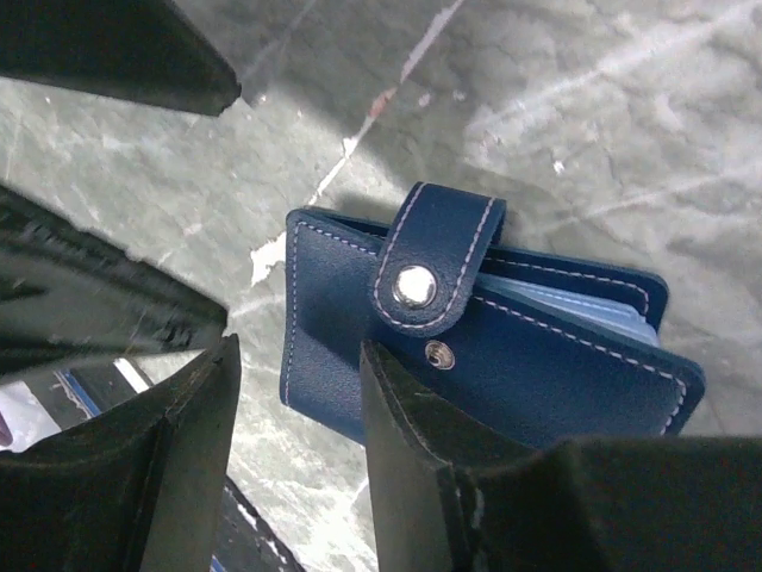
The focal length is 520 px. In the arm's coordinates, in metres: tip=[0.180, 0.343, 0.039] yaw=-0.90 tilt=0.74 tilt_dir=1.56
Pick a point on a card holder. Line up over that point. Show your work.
Card holder: at (517, 327)
Where the gripper would land: (314, 336)
Gap right in the picture ≈ 0.056 m
Gap up in the picture ≈ 0.023 m
Picture right, in the arm's axes = (cos(yaw), sin(yaw)) = (cos(-0.90), sin(-0.90)) = (0.622, -0.783)
Picture up, in the arm's axes = (-sin(yaw), cos(yaw)) = (0.783, 0.622)
Move = gap right · picture right + gap up · picture up = 0.056 · (0.622, -0.783) + 0.023 · (0.783, 0.622) = (0.053, -0.030) m
New position = tip + move = (0.180, 0.343) + (0.053, -0.030) = (0.233, 0.313) m
Length of the move = √(0.053² + (-0.030)²) = 0.061 m
Lined up already (within 0.02 m)? 0.061 ≥ 0.02, so no
